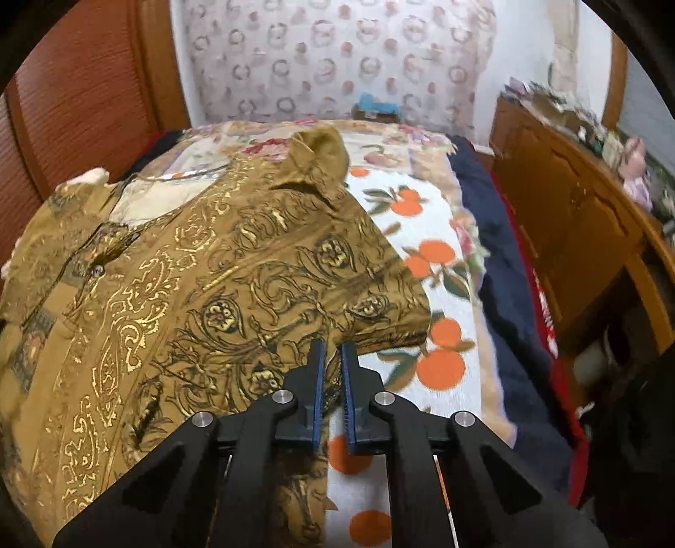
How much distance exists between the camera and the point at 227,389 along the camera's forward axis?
0.108 m

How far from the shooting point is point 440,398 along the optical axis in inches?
4.61

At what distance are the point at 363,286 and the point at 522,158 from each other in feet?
5.514

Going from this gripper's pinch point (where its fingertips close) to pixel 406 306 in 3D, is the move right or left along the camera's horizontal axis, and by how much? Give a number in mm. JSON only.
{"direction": "right", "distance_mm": 39}

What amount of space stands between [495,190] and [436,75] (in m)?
1.215

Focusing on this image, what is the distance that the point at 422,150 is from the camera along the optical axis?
92.3 centimetres

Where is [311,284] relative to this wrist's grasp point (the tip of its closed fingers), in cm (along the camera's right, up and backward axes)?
(-1.2, 3.4, -1.3)

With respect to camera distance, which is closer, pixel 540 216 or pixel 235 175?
pixel 235 175

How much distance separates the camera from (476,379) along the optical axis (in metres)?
0.122

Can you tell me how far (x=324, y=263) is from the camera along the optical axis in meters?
0.151

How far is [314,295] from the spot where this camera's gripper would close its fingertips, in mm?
31

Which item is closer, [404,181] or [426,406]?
[426,406]

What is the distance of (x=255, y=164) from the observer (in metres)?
0.244

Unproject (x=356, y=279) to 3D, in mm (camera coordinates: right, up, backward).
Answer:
(13, 0, -144)

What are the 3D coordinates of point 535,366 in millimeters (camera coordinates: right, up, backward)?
(374, -160, -347)

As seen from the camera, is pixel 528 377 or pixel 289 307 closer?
pixel 289 307

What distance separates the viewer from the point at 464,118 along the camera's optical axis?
4.767 ft

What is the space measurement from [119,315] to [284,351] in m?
0.126

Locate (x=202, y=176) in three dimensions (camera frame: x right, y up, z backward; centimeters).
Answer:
(-14.7, 11.7, -25.2)

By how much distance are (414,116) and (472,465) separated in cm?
201.6

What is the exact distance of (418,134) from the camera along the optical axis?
40.71 inches

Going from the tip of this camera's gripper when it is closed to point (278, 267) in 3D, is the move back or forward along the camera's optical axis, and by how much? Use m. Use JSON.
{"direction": "forward", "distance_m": 0.020}

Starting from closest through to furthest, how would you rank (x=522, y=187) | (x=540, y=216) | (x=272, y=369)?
(x=272, y=369), (x=540, y=216), (x=522, y=187)

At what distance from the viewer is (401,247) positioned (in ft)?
0.607

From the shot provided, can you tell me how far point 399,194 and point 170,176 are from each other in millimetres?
282

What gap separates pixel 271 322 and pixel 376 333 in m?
0.054

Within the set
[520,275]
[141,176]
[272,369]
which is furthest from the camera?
[520,275]
